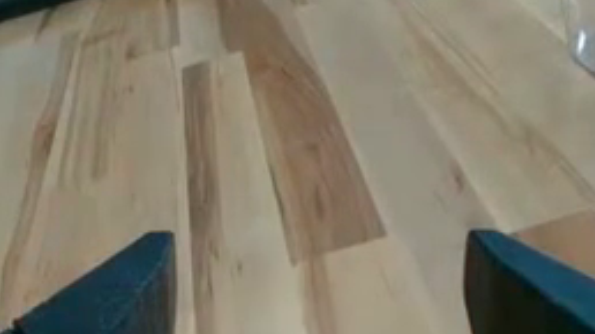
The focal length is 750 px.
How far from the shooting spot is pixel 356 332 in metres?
0.29

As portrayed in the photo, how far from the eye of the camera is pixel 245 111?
1.465 feet

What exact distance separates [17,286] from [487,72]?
0.27 meters

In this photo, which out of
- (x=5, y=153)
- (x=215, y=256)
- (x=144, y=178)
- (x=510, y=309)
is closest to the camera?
(x=510, y=309)

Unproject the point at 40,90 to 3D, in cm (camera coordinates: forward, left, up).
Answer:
(54.7, 19.3, 5.7)

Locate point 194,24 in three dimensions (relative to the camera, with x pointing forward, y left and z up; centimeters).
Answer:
(58.1, 8.1, 11.3)

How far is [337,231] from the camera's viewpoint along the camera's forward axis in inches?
13.32

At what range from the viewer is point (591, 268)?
0.943 ft

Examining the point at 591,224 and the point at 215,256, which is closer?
the point at 591,224

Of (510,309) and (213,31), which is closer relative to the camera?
(510,309)

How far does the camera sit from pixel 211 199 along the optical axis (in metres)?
0.38

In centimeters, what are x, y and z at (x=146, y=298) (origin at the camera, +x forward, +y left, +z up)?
(8.5, 1.7, -1.5)

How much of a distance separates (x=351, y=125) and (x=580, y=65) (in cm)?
12.5

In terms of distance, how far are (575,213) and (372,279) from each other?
0.288 ft

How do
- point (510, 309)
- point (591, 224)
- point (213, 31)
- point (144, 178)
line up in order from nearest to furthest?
1. point (510, 309)
2. point (591, 224)
3. point (144, 178)
4. point (213, 31)

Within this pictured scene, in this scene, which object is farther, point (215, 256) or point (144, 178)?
point (144, 178)

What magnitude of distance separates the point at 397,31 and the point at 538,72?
0.11 meters

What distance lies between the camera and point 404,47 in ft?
1.53

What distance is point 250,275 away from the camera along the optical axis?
327 mm

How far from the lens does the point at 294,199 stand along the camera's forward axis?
36.5cm

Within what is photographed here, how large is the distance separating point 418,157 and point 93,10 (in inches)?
16.13

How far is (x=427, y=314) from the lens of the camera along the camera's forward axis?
287mm

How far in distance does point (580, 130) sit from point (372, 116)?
0.11m
